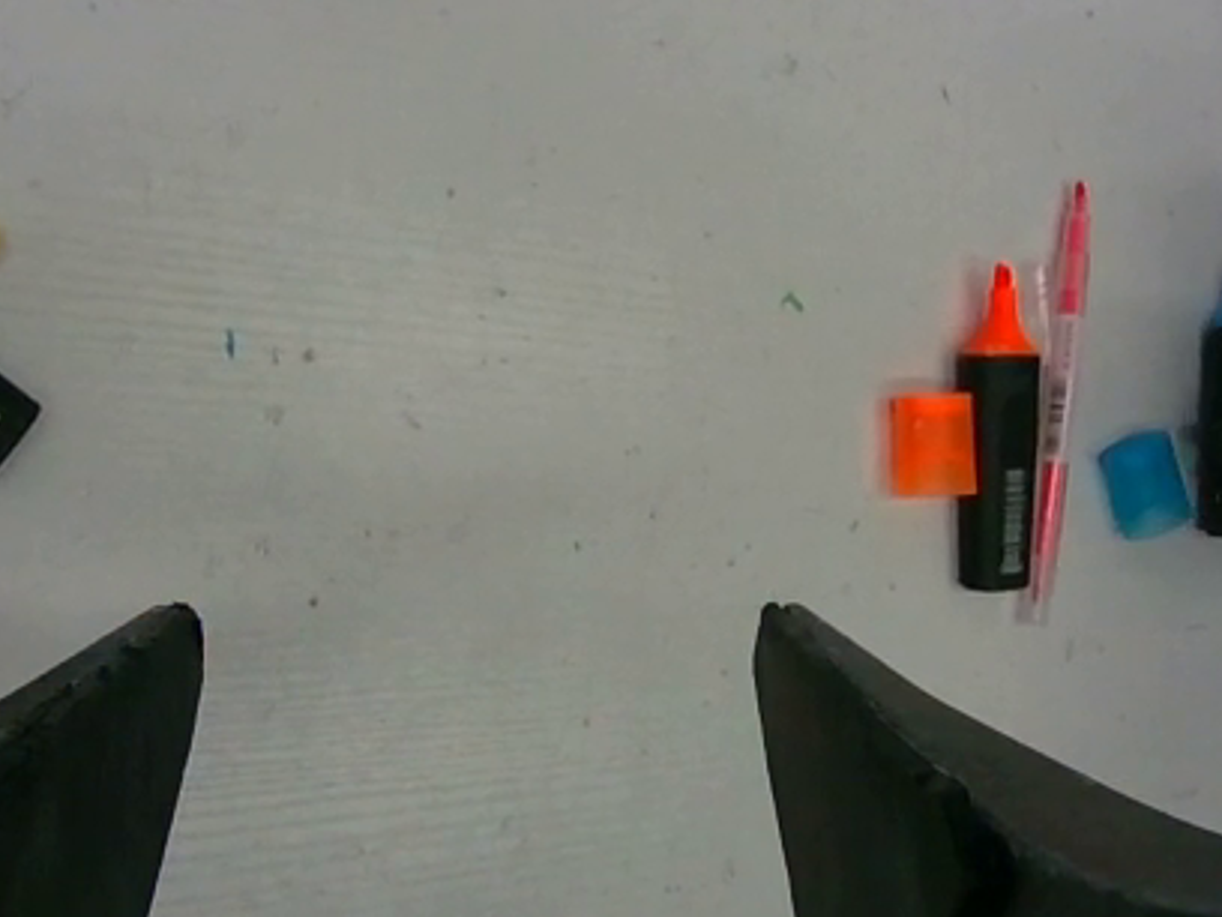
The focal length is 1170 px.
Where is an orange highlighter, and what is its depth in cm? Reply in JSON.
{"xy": [995, 364], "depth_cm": 35.3}
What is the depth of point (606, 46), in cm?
31.1
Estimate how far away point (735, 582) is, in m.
0.33
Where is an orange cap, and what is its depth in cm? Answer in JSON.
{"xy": [929, 465], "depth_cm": 34.7}
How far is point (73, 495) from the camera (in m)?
0.26
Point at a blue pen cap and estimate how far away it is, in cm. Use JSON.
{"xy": [1142, 468], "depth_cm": 38.4}
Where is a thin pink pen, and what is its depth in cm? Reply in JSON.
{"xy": [1073, 229], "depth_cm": 38.2}
